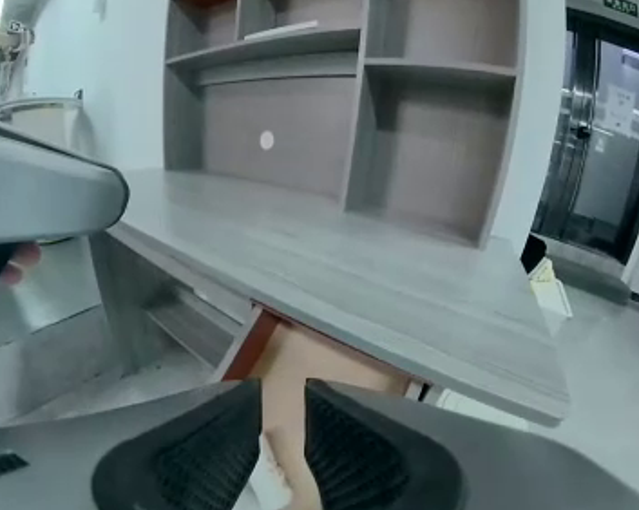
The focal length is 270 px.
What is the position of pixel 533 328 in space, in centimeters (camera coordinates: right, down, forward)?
(20.4, 7.0, 22.7)

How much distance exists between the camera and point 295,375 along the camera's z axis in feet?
1.03

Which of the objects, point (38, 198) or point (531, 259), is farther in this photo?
point (531, 259)

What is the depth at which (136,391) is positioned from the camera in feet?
2.49

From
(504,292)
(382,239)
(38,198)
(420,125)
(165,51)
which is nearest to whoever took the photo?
(38,198)

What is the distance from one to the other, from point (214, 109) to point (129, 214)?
54.5 cm

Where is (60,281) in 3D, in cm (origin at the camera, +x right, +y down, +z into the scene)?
(-96.3, 10.8, 75.9)

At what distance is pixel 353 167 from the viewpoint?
1.653ft

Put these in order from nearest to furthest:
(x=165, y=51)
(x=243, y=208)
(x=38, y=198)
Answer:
(x=38, y=198), (x=243, y=208), (x=165, y=51)

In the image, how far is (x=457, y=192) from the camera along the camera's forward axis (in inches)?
20.64

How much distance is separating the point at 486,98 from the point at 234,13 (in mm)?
692

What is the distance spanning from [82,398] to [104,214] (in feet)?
3.43

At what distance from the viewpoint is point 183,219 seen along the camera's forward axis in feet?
1.23

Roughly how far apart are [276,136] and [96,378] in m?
1.03

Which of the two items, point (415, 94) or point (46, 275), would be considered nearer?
point (415, 94)

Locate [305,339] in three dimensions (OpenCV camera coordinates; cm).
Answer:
(-1.7, 10.5, 33.2)

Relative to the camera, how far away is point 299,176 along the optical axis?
68.9 cm

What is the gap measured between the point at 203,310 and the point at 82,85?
170.9 cm

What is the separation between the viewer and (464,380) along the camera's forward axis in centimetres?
16.4

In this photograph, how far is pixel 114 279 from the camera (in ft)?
2.21

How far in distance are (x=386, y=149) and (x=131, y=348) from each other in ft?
3.25

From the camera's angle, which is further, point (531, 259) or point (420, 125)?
point (531, 259)

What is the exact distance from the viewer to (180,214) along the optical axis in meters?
0.40
